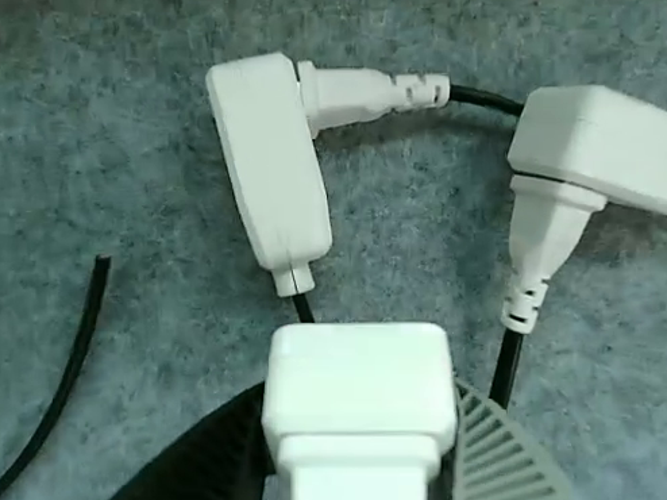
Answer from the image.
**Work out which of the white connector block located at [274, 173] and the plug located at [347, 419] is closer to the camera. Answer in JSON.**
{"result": "plug"}

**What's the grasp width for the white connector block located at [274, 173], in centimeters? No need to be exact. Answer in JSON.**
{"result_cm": 2}

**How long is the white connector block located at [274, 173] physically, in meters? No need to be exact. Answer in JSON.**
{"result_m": 0.05}

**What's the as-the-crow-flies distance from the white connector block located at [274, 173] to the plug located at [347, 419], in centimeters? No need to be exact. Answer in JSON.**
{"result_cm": 6}

